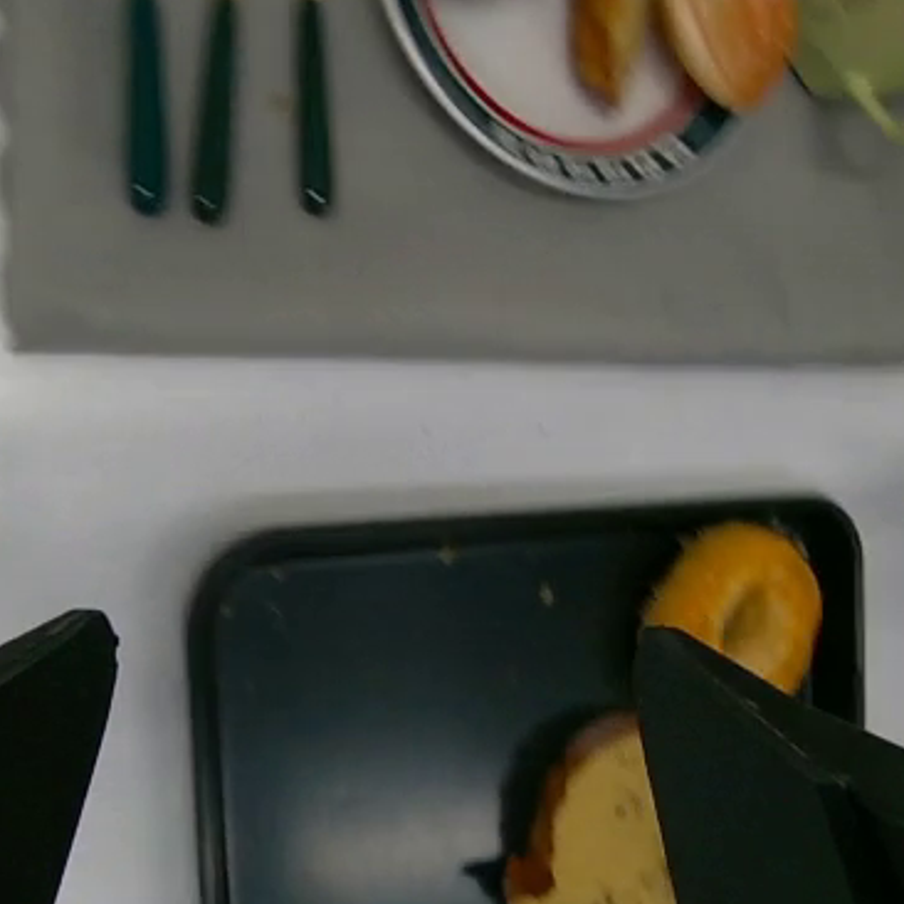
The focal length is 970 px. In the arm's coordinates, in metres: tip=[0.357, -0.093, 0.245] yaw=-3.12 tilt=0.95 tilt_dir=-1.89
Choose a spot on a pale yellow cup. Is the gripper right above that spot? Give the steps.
Pale yellow cup: at (897, 1)
Where the gripper would land: (132, 567)
Error right in the picture ~ 0.302 m
Error up in the picture ~ 0.241 m
Picture right, in the arm's axes = (cos(yaw), sin(yaw)) = (cos(-3.12), sin(-3.12)) = (-1.000, -0.022)
Picture up, in the arm's axes = (-sin(yaw), cos(yaw)) = (0.022, -1.000)
Move = error right * picture right + error up * picture up = 0.302 * (-1.000, -0.022) + 0.241 * (0.022, -1.000) = (-0.297, -0.248) m
Goal = tip + move = (0.357, -0.093) + (-0.297, -0.248) = (0.060, -0.341) m
Distance to move = sqrt((-0.297)**2 + (-0.248)**2) = 0.387 m
Lined up (within 0.02 m)? 0.387 >= 0.02, so no
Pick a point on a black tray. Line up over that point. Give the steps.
Black tray: at (376, 668)
Where the gripper would land: (132, 567)
Error right in the picture ~ 0.099 m
Error up in the picture ~ -0.043 m
Picture right, in the arm's axes = (cos(yaw), sin(yaw)) = (cos(-3.12), sin(-3.12)) = (-1.000, -0.022)
Picture up, in the arm's axes = (-sin(yaw), cos(yaw)) = (0.022, -1.000)
Move = error right * picture right + error up * picture up = 0.099 * (-1.000, -0.022) + (-0.043) * (0.022, -1.000) = (-0.100, 0.041) m
Goal = tip + move = (0.357, -0.093) + (-0.100, 0.041) = (0.257, -0.052) m
Distance to move = sqrt((-0.100)**2 + 0.041**2) = 0.108 m
Lined up already (within 0.02 m)? 0.108 >= 0.02, so no
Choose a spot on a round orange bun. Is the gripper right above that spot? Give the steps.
Round orange bun: at (729, 3)
Where the gripper would land: (132, 567)
Error right in the picture ~ 0.232 m
Error up in the picture ~ 0.235 m
Picture right, in the arm's axes = (cos(yaw), sin(yaw)) = (cos(-3.12), sin(-3.12)) = (-1.000, -0.022)
Picture up, in the arm's axes = (-sin(yaw), cos(yaw)) = (0.022, -1.000)
Move = error right * picture right + error up * picture up = 0.232 * (-1.000, -0.022) + 0.235 * (0.022, -1.000) = (-0.227, -0.240) m
Goal = tip + move = (0.357, -0.093) + (-0.227, -0.240) = (0.130, -0.333) m
Distance to move = sqrt((-0.227)**2 + (-0.240)**2) = 0.330 m
Lined up (within 0.02 m)? 0.330 >= 0.02, so no
